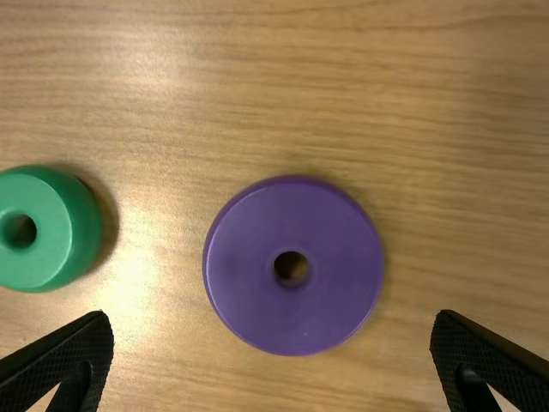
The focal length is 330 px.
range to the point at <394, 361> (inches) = 6.1
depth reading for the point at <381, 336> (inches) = 6.1
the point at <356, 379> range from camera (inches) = 6.2
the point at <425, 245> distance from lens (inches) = 6.0
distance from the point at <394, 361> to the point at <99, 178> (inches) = 6.5
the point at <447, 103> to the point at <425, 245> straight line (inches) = 2.5
